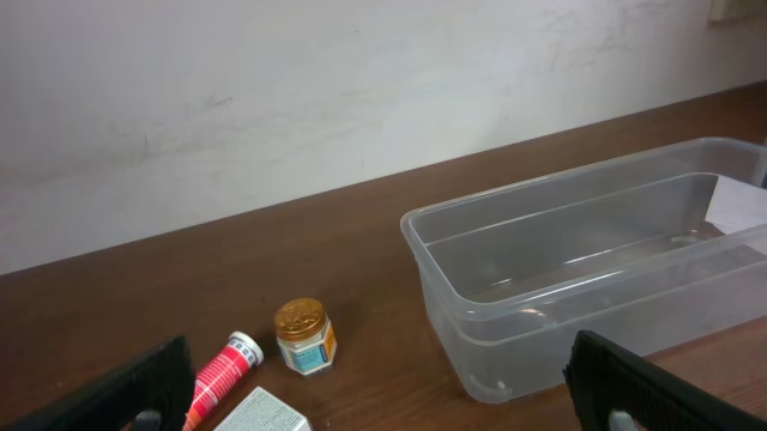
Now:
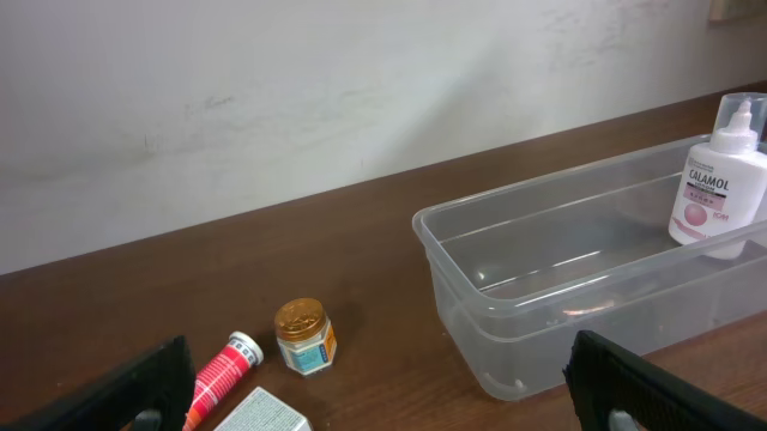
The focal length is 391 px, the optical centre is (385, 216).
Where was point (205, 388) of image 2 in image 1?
[205, 388]
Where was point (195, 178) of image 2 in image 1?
[196, 178]
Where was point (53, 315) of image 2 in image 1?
[54, 315]
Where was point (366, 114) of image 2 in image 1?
[366, 114]
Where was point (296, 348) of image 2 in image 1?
[296, 349]
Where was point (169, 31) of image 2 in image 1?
[169, 31]
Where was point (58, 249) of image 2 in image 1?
[58, 249]
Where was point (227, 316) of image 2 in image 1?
[227, 316]
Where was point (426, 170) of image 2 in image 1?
[425, 170]
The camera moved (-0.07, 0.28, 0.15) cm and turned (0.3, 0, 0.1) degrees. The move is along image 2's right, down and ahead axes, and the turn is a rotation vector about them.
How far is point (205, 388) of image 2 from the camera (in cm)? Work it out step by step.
Match in image 1: (205, 388)
Lens distortion: small
Corrected for the turn = (205, 388) rotated by (-0.3, 0, -0.1) degrees = (205, 391)
Parallax in y = 391 − 388 = 3 px, too small to triangulate
Depth by eye ≈ 28.3 cm
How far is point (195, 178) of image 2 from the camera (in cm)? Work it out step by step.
Match in image 1: (196, 178)
Lens distortion: small
Corrected for the turn = (196, 178) rotated by (-0.3, 0, -0.1) degrees = (196, 180)
Parallax in y = 180 − 178 = 2 px, too small to triangulate
Depth by eye ≈ 57.5 cm
